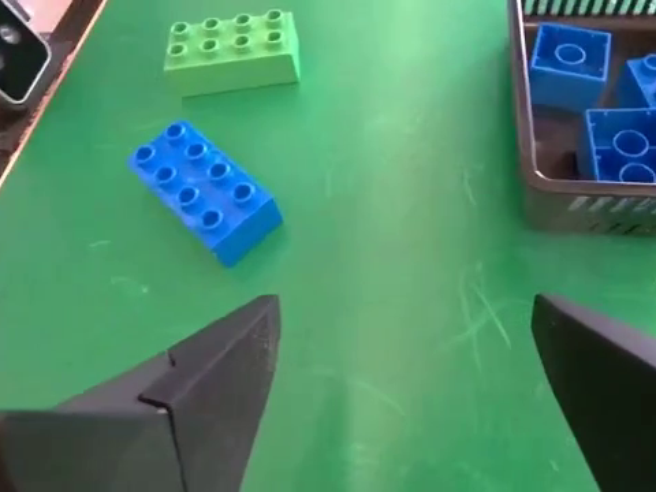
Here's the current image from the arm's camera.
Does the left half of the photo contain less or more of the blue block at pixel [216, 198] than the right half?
more
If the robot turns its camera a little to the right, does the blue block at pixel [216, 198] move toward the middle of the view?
no
